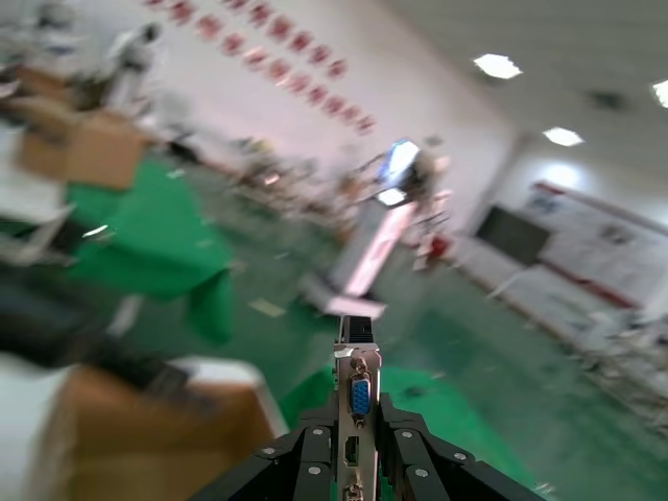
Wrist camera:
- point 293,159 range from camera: 22.6 ft
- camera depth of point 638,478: 12.5 ft
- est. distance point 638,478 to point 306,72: 21.2 ft
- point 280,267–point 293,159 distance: 10.6 ft
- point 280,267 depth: 13.6 ft
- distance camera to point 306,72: 20.9 ft
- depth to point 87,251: 4.4 ft
